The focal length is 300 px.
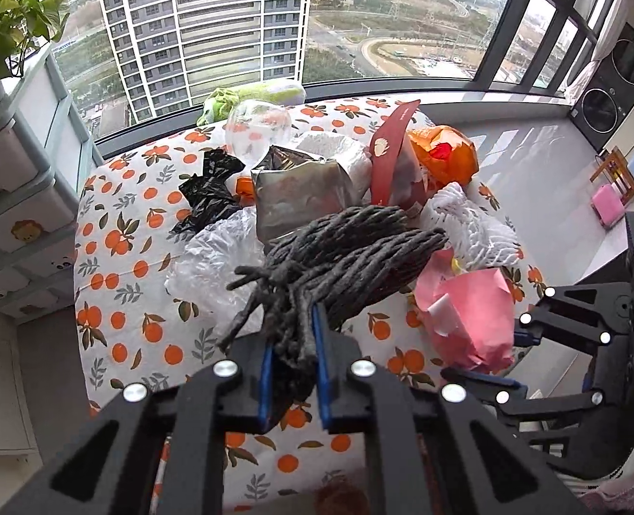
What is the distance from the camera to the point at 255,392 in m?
0.072

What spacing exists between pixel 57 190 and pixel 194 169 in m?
0.394

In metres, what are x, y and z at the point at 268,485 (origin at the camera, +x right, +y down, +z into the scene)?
(-0.043, 0.230, 0.226)

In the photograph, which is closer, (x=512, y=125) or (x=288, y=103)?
(x=288, y=103)

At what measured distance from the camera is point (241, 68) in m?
1.126

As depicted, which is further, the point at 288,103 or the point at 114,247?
the point at 288,103

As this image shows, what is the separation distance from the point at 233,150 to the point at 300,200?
0.598ft

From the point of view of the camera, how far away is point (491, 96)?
1.586m

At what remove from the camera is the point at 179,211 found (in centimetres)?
33.8

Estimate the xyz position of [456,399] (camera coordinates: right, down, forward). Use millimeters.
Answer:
(38, 38, 66)

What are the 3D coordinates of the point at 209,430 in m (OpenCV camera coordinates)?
(-0.023, 0.040, 0.055)

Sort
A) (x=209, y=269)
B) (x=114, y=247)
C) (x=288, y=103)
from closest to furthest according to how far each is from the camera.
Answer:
(x=209, y=269)
(x=114, y=247)
(x=288, y=103)

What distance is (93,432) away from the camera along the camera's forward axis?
4.6 cm

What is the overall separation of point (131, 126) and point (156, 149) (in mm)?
833

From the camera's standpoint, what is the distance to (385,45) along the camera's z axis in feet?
4.176

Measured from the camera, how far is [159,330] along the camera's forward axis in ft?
0.898

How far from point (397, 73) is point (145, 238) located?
163.9 centimetres

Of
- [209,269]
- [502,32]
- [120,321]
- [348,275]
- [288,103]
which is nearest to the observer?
[348,275]

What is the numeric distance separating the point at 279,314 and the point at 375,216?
105 mm

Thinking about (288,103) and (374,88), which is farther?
(374,88)

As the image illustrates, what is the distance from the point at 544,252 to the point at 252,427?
1.716 meters

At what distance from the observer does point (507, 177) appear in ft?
4.789

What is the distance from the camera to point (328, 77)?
127.3 centimetres
